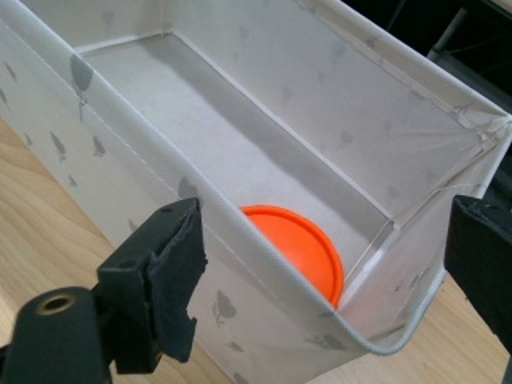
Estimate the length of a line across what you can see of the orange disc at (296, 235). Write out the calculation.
True size ≈ 12.2 cm
Endpoints: (267, 205), (343, 285)
Size in the image = √((343 − 267)² + (285 − 205)²) = 110 px
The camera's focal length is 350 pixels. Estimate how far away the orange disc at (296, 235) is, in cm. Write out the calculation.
Depth = focal length × true size ÷ size in the image = 350 × 12.2 ÷ 110 = 38.8 cm
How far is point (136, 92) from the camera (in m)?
0.45
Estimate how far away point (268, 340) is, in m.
0.20
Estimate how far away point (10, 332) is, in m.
0.27
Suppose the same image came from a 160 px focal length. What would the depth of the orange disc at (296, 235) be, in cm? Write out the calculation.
Depth = focal length × true size ÷ size in the image = 160 × 12.2 ÷ 110 = 17.7 cm
